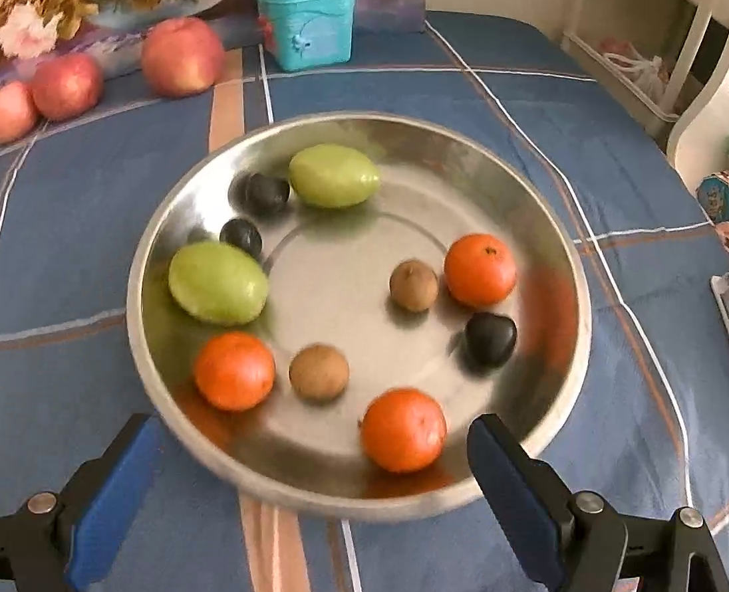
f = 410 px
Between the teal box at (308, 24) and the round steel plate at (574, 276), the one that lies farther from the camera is the teal box.
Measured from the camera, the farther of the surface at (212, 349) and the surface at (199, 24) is the surface at (199, 24).
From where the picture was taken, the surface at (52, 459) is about 6 in away.
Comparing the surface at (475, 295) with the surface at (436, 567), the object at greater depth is the surface at (475, 295).
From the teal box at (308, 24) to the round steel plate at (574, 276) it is 11 in.
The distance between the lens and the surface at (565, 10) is 17 in.
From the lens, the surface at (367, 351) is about 8 in away.
